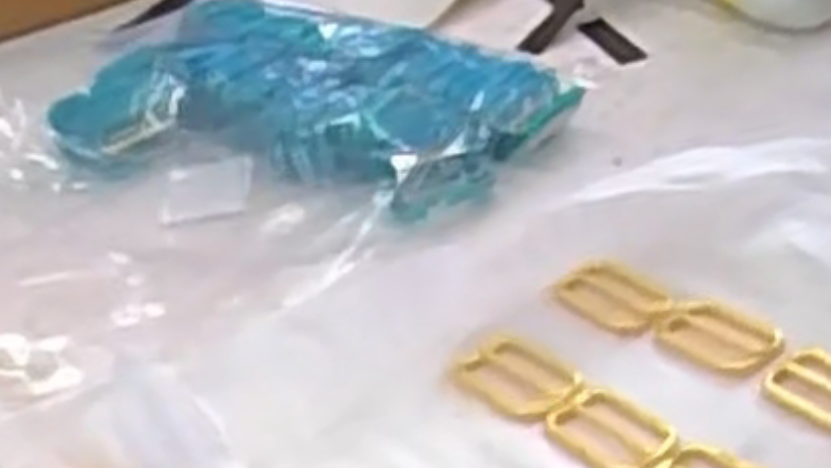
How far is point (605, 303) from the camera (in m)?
0.569
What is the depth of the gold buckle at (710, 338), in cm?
55.1
